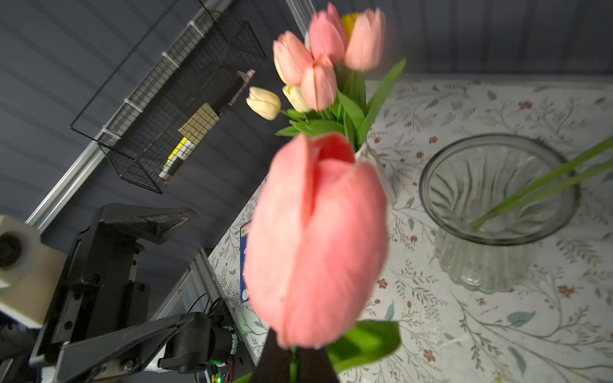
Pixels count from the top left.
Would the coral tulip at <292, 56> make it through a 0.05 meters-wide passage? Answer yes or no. yes
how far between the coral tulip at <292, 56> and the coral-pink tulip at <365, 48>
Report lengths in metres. Estimated: 0.065 meters.
